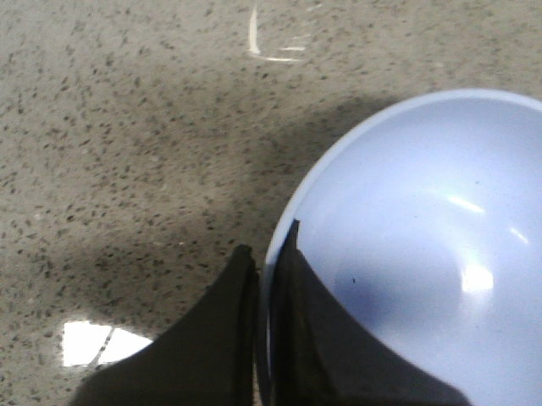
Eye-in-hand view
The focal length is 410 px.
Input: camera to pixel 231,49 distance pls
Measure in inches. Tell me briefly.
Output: Pixel 231,49 has a depth from the camera of 6.9 inches.
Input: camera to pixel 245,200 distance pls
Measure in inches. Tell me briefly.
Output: Pixel 245,200 has a depth from the camera of 6.7 inches.
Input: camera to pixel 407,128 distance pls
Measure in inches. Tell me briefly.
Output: Pixel 407,128 has a depth from the camera of 5.6 inches.
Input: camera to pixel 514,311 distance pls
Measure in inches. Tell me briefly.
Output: Pixel 514,311 has a depth from the camera of 6.5 inches.
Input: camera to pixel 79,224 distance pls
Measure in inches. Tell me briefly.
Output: Pixel 79,224 has a depth from the camera of 6.3 inches.
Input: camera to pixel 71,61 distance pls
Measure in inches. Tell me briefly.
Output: Pixel 71,61 has a depth from the camera of 6.6 inches.
